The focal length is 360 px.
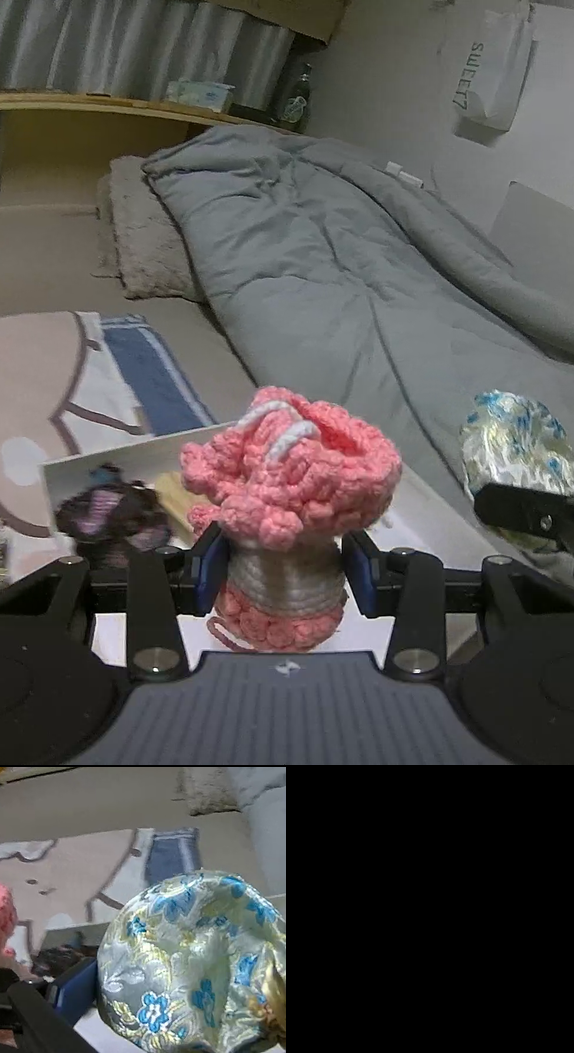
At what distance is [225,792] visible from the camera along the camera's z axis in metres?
0.743

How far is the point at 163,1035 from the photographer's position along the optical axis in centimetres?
11.4

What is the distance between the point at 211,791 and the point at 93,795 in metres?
0.351

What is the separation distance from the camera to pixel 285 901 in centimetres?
40.4

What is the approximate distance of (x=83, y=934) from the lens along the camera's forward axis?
427mm

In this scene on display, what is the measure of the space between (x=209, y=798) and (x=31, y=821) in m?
0.451

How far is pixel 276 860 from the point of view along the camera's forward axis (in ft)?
1.530

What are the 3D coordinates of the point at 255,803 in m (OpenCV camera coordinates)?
(0.191, -0.182, 0.570)

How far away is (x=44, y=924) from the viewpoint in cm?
52.5

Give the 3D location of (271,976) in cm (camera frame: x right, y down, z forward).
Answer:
(4.4, 2.4, 11.6)

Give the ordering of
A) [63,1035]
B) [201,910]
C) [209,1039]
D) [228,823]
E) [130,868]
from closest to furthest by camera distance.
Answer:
[63,1035], [209,1039], [201,910], [130,868], [228,823]

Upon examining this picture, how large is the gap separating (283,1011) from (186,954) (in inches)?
1.54

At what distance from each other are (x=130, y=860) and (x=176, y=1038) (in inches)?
19.63

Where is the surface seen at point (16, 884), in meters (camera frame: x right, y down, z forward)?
(-0.234, -0.043, 0.628)

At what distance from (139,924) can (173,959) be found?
2.0 centimetres

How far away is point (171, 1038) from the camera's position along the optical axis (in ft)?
0.370

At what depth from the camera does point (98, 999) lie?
0.129 metres

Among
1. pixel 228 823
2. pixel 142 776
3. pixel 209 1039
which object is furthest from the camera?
pixel 142 776

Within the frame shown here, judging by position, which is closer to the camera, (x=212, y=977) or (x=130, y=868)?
(x=212, y=977)

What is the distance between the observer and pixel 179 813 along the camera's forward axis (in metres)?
0.791

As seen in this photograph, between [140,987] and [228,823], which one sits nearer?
[140,987]

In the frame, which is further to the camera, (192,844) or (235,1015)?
(192,844)

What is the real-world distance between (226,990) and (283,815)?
446 mm
